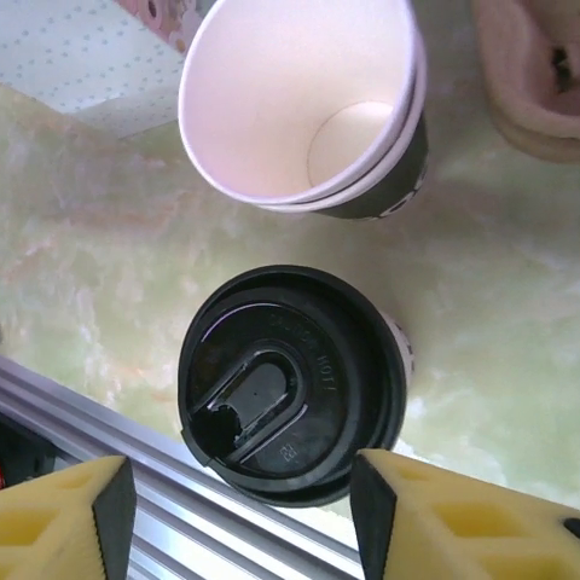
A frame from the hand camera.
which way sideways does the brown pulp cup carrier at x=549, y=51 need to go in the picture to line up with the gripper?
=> Left.
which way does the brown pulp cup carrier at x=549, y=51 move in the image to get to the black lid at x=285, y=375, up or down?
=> Down.
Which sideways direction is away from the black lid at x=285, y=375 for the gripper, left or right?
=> Left.
